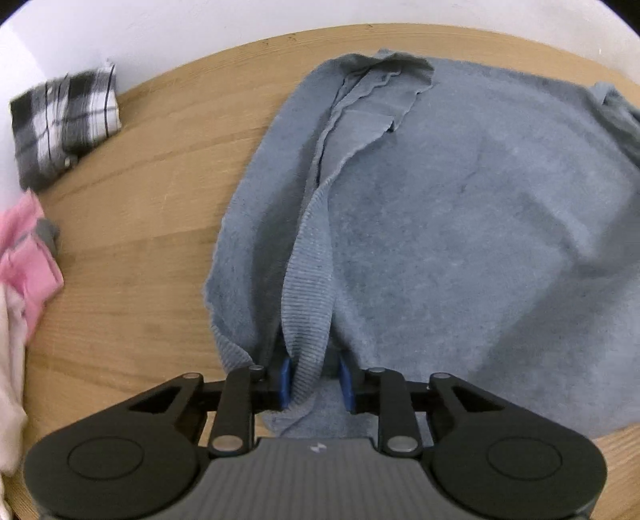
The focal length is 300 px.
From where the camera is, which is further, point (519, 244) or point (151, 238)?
point (151, 238)

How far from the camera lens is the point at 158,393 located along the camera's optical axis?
0.265ft

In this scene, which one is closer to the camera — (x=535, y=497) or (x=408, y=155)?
(x=535, y=497)

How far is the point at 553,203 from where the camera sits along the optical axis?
167mm

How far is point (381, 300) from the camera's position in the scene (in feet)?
0.545

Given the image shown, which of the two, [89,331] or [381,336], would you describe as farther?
[89,331]

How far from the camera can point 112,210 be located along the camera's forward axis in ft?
0.926

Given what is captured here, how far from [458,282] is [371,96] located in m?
0.178

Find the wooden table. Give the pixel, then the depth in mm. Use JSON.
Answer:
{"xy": [132, 223], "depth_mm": 264}

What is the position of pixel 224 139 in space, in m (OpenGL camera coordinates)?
(-0.105, 0.160, -0.288)

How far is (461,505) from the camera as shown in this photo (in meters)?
0.038

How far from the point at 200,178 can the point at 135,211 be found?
0.083m

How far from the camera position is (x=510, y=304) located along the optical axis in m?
0.156

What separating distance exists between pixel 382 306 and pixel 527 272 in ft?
0.333

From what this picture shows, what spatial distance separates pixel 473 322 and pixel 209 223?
0.215m

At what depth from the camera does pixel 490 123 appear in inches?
7.87

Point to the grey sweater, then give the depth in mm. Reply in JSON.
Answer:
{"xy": [459, 223], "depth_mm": 177}

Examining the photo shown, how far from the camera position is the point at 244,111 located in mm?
305

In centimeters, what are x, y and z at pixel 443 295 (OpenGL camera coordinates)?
(7.1, -0.5, -16.3)
